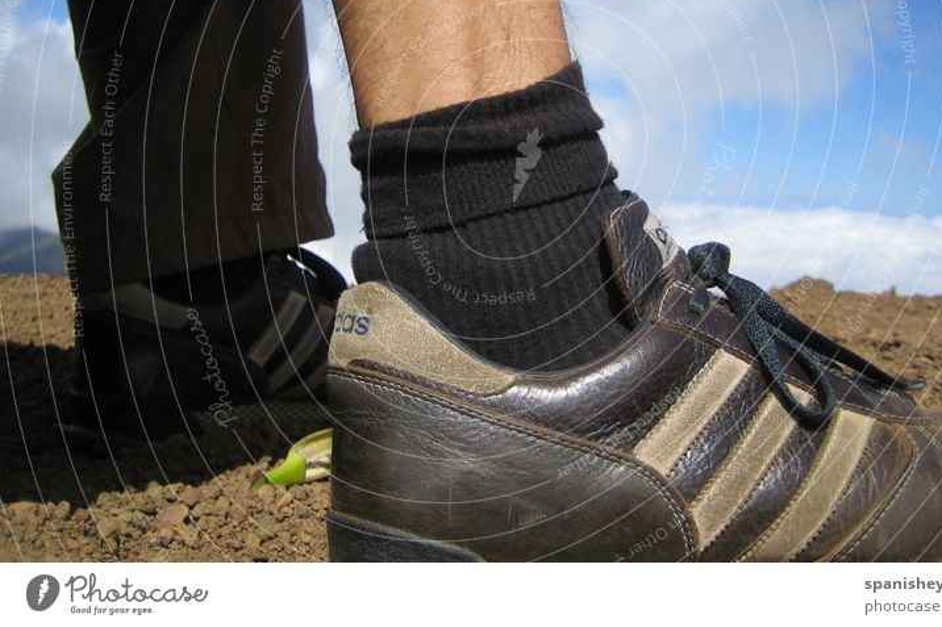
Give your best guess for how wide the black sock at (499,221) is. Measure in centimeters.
Roughly 9.7 cm
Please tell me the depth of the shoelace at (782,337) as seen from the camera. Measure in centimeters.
Roughly 53.2 cm
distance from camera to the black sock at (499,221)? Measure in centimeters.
Roughly 51.8 cm
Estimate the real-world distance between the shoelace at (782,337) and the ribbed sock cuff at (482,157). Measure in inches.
Roughly 5.0 in
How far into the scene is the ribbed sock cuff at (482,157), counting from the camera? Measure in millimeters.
Roughly 503 mm
